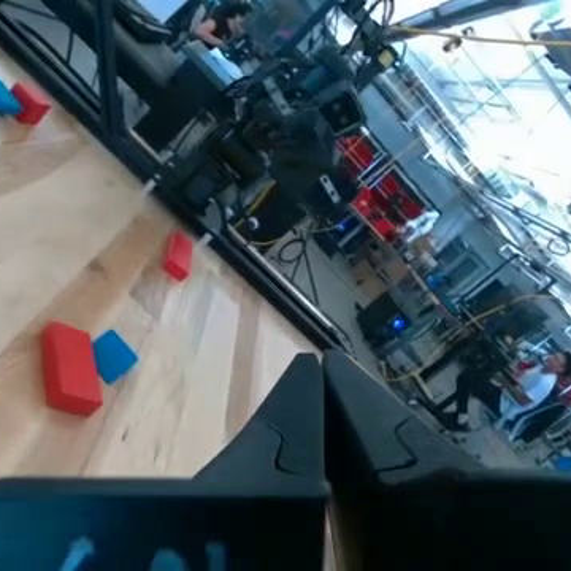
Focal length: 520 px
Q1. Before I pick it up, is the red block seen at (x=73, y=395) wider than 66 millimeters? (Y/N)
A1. N.

